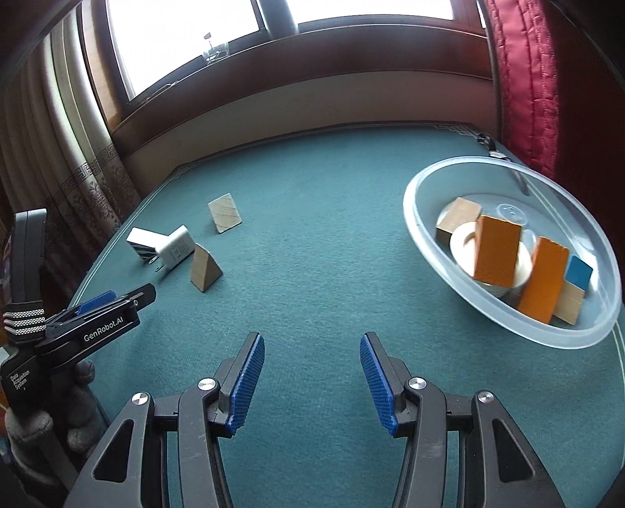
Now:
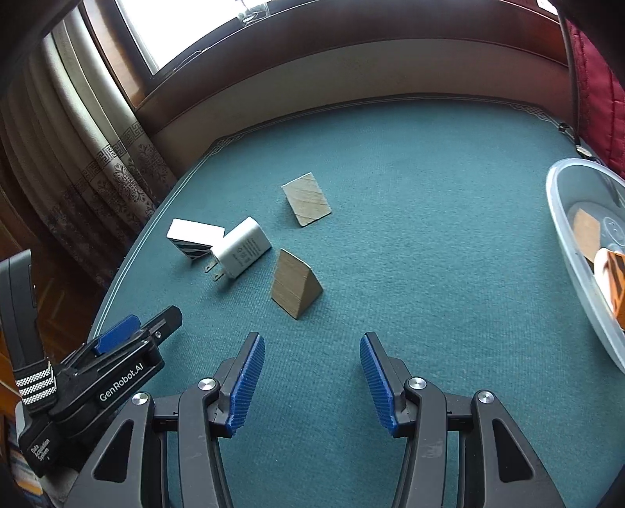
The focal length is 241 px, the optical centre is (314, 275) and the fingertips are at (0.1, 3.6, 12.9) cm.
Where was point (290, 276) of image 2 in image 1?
[200, 261]
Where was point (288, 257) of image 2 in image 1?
[199, 248]
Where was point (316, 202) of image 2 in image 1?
[231, 215]
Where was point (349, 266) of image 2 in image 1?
[242, 257]
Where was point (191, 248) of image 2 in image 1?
[144, 250]
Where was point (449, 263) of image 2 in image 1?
[312, 249]
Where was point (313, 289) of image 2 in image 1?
[213, 270]
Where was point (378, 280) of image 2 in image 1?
[259, 264]
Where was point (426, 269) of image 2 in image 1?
[294, 255]
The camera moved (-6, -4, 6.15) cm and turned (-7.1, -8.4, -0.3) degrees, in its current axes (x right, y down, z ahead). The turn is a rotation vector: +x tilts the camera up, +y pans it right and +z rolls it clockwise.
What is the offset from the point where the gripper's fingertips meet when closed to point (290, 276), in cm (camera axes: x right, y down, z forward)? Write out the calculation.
Same point in image 1: (200, 261)
Lens distortion: too large to triangulate
Estimated depth ≈ 15.5 cm
Right of the camera = (x − centre x) × depth ÷ focal length = (290 − 314) × 15.5 ÷ 241 = -1.5 cm
Down from the camera = (y − centre y) × depth ÷ focal length = (276 − 275) × 15.5 ÷ 241 = 0.1 cm
Offset = (right, down, depth) − fingertips = (-1.5, 0.1, 15.5) − (0.1, 3.6, 12.9) = (-1.6, -3.5, 2.6) cm
Is that point where the fingertips would close? no
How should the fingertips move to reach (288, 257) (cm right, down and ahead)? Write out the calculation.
Same point in image 1: (199, 248)
Lens distortion: too large to triangulate
Estimated depth ≈ 15.4 cm
Right of the camera = (x − centre x) × depth ÷ focal length = (288 − 314) × 15.4 ÷ 241 = -1.7 cm
Down from the camera = (y − centre y) × depth ÷ focal length = (257 − 275) × 15.4 ÷ 241 = -1.2 cm
Offset = (right, down, depth) − fingertips = (-1.7, -1.2, 15.4) − (0.1, 3.6, 12.9) = (-1.8, -4.8, 2.5) cm
Is that point where the fingertips would close? no
